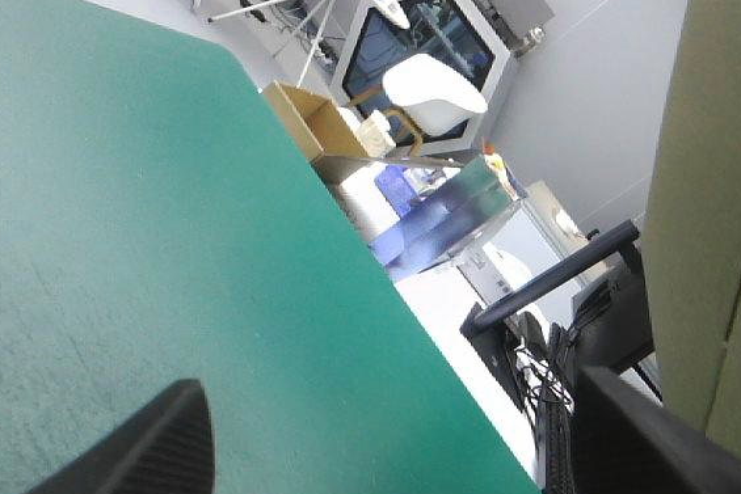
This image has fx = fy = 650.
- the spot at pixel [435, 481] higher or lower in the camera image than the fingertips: lower
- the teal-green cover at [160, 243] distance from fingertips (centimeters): 43.4
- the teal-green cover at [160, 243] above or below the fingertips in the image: above
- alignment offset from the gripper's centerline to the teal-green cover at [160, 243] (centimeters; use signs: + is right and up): -17.5, -10.4
